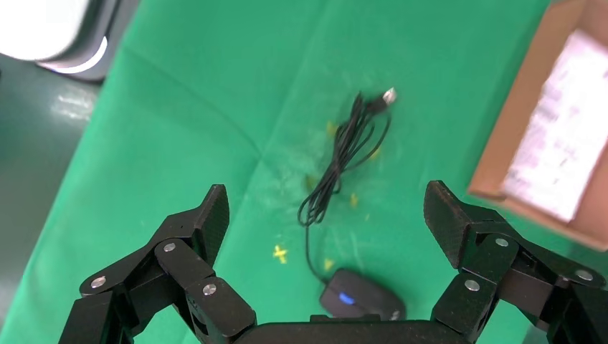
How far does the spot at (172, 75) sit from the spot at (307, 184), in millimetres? about 165 millimetres
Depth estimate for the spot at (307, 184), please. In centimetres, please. about 32.9 centimetres
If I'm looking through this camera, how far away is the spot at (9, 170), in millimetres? about 278 millimetres
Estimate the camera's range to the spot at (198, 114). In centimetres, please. about 29.3 centimetres
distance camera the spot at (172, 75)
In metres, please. about 0.284 metres
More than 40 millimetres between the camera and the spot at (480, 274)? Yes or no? yes
